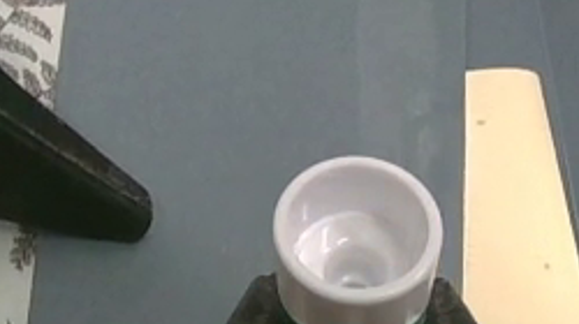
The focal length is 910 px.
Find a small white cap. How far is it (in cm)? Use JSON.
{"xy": [357, 225], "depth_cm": 10.8}
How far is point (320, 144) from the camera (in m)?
0.19
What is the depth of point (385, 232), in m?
0.11
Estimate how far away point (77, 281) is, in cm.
17.5
